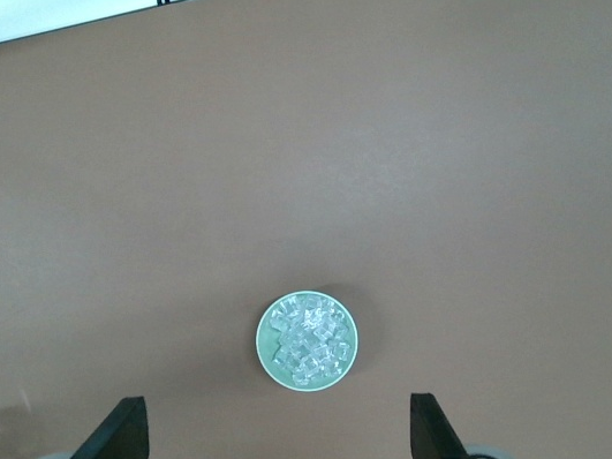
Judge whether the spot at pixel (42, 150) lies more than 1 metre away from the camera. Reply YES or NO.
NO
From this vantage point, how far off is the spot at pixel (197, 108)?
0.632 metres
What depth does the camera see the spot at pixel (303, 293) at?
0.590 metres
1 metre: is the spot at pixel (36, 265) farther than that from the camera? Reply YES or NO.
NO
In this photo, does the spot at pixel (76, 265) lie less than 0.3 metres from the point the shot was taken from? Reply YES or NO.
NO
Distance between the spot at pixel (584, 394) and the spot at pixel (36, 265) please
0.813 metres
